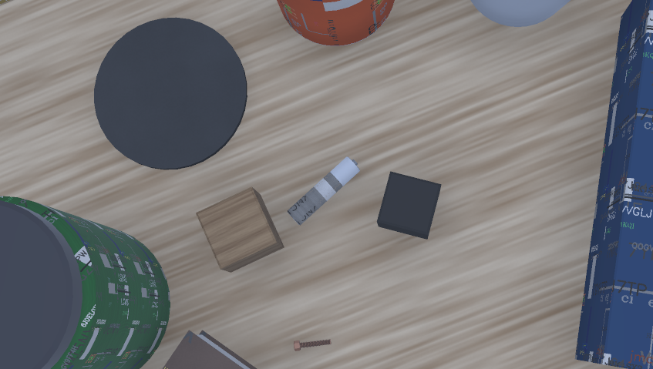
What is the distance between the camera and point [183, 345]?
A) 3in
B) 5in
C) 19in
D) 10in

C)

Estimate the distance between the camera and the battery located at [324, 190].
A) 34in
B) 20in

B)

Please report the distance between the lens and the coaster located at [170, 93].
A) 10in
B) 31in
C) 21in
D) 14in

C)

Find the depth of the block located at [240, 229].
A) 20in
B) 9in

A)

camera to the bolt located at [310, 343] distance pls
A) 10in
B) 43in
C) 20in
D) 90in

C)

Camera-to-point [639, 169] range?
A) 31in
B) 17in
C) 10in

B)

Is it point [627, 294] or point [104, 123] that's farther from the camera?
A) point [627, 294]
B) point [104, 123]

B)

